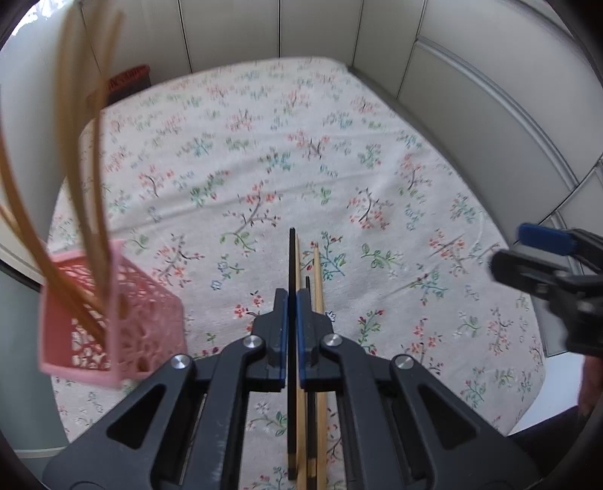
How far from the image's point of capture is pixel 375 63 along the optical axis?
0.791 meters

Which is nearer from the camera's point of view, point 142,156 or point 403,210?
point 403,210

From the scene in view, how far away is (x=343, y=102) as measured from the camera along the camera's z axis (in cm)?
33.0

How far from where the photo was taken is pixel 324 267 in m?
0.201

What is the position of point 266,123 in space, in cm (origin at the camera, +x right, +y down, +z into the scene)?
(-3.4, -15.8, 29.4)

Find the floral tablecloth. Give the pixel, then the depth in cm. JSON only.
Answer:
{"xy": [263, 158], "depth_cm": 26.1}

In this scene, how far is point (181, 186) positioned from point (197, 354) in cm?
17.8

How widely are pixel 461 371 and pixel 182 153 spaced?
0.399 m

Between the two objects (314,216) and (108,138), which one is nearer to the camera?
(314,216)

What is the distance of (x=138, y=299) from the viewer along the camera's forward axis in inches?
4.37

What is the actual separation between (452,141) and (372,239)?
71.3cm

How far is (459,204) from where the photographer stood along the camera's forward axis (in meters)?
0.239

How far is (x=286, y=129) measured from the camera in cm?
28.8

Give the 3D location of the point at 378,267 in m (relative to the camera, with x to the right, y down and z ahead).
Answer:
(0.079, 0.027, 0.200)

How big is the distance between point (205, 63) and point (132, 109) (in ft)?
2.111

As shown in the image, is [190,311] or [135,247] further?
[135,247]

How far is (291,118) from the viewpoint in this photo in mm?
300

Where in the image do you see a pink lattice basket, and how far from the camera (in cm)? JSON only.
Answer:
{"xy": [150, 320], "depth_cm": 12.0}

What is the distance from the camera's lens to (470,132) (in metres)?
0.520
